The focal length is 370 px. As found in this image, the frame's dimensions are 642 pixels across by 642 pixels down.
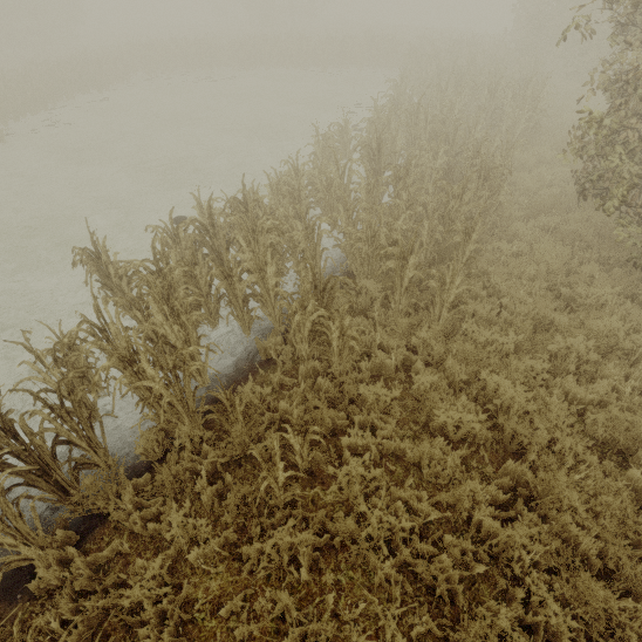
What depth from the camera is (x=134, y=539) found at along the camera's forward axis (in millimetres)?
4208

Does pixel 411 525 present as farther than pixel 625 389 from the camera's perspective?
No

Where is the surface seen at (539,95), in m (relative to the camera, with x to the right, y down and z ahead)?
(7.06, -7.29, 12.45)

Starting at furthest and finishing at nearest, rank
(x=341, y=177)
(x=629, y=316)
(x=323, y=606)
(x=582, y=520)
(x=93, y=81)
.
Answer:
(x=93, y=81) > (x=341, y=177) > (x=629, y=316) > (x=582, y=520) > (x=323, y=606)

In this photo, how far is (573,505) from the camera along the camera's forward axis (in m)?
3.92

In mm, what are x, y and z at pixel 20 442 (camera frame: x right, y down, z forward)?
(-3091, 1249, 3760)

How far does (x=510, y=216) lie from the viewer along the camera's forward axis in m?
9.10

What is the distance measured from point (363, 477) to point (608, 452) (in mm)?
3132

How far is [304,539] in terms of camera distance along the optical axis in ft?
12.4

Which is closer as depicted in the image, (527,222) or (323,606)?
(323,606)

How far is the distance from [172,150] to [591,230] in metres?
15.4

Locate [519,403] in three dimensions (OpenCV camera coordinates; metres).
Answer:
(2.59, 1.09, 4.94)

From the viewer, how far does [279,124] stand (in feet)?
59.4

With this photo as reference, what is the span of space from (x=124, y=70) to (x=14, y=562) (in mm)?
30395

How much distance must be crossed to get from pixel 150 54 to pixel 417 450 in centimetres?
3240

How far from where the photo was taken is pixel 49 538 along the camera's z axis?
395 centimetres

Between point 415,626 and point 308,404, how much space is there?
2604 mm

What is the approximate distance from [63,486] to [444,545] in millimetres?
4298

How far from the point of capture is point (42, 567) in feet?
12.5

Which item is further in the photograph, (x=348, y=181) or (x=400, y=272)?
(x=348, y=181)

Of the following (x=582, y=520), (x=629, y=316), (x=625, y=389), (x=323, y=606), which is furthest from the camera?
(x=629, y=316)

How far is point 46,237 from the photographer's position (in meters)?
10.7

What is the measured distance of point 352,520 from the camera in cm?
406
